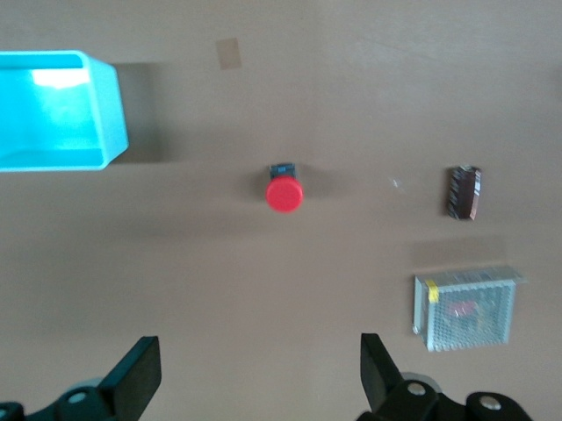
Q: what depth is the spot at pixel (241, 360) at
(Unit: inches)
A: About 20.0 inches
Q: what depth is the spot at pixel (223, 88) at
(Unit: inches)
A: About 14.9 inches
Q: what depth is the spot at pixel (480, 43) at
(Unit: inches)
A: About 14.3 inches
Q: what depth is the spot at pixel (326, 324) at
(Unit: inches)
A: About 19.2 inches
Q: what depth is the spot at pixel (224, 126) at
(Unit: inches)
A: About 15.4 inches
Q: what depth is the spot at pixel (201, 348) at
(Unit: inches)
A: About 19.7 inches
